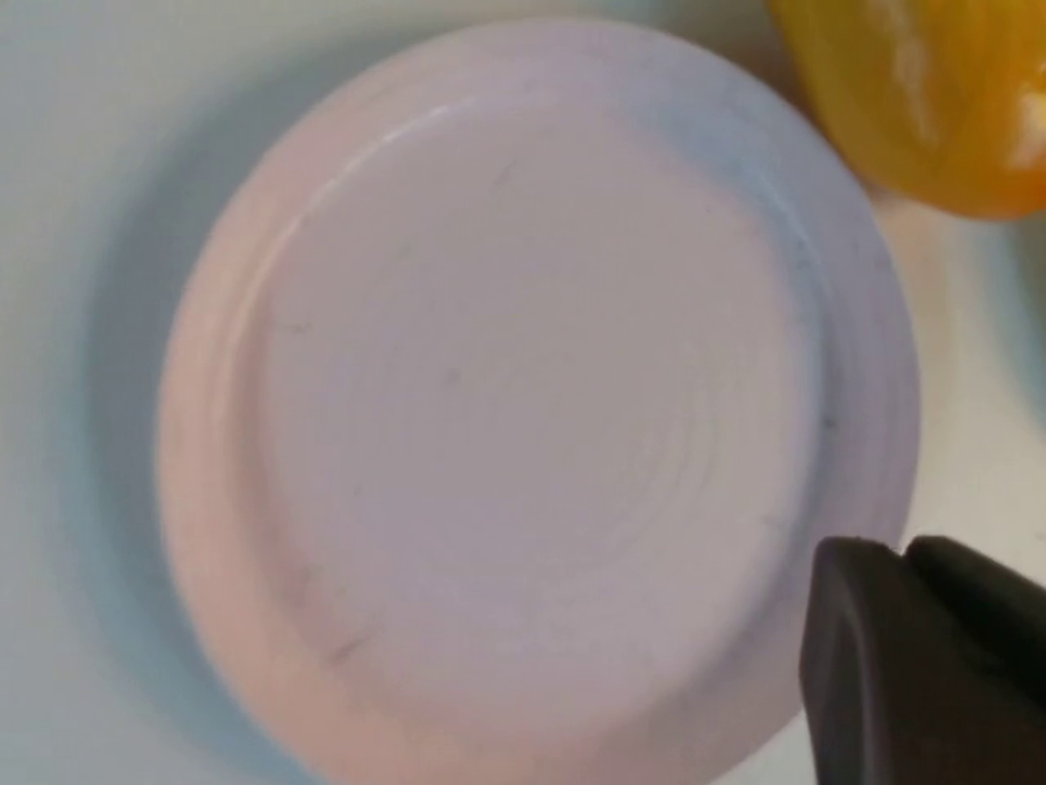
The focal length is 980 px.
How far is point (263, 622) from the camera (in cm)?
23.5
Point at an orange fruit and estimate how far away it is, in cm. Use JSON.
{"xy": [927, 89], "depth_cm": 22.2}
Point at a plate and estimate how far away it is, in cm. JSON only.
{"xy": [540, 372], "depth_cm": 25.4}
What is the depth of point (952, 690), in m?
0.076
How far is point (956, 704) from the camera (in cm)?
7.4
